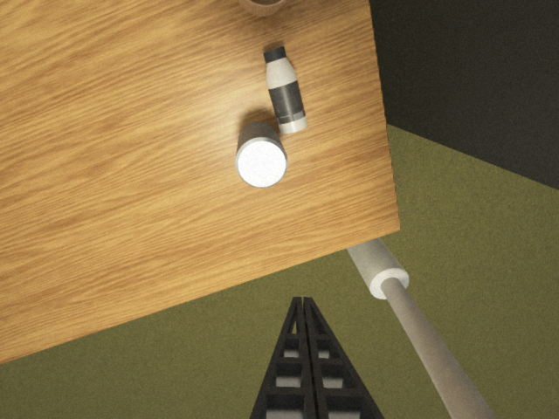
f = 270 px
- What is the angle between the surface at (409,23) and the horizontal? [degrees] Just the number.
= 90
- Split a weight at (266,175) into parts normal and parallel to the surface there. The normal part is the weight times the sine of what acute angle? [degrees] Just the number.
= 90
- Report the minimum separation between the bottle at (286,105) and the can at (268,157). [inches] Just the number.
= 0.2
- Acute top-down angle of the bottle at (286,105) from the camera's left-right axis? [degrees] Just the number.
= 74
